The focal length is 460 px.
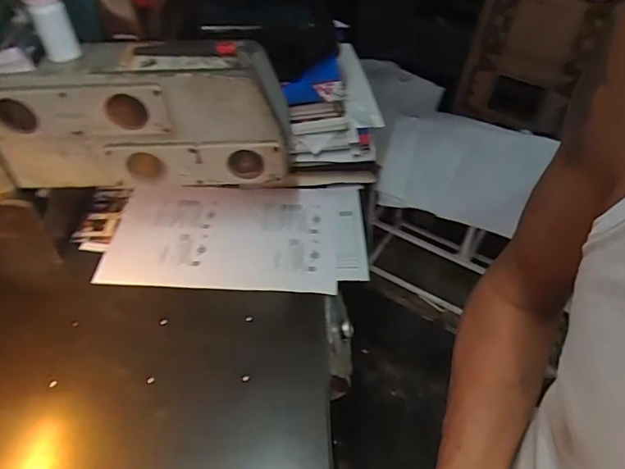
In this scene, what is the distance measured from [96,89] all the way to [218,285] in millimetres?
300

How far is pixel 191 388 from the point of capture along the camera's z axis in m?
0.574

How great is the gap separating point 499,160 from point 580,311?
4.377ft

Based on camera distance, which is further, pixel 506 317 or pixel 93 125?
pixel 93 125

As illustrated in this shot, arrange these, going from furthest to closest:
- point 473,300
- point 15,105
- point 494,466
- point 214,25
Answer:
point 214,25
point 15,105
point 473,300
point 494,466

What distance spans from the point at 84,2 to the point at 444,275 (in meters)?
1.468

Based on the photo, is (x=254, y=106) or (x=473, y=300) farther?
(x=254, y=106)

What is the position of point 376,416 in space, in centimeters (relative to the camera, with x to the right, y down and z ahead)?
(20.2, 57.9, 147.4)

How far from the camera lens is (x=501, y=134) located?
4.971 ft

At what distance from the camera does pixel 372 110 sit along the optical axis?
846 mm

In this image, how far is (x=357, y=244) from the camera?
2.383 feet

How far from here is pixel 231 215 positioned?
0.783 m

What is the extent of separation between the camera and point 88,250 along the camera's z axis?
723 millimetres

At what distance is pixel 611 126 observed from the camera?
0.233m

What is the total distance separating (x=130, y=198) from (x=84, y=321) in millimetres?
235

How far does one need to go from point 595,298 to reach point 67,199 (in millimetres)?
787

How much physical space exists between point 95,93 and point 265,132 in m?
0.207

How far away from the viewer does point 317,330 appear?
25.08 inches

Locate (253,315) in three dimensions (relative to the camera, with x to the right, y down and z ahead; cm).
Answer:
(-8.1, 11.2, 64.4)

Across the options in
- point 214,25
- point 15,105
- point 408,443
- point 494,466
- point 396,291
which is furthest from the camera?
point 396,291

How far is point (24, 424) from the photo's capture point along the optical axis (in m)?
0.540

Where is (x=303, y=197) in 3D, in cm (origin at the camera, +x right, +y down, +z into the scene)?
(-1.5, -6.4, 79.8)

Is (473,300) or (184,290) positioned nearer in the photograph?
(473,300)
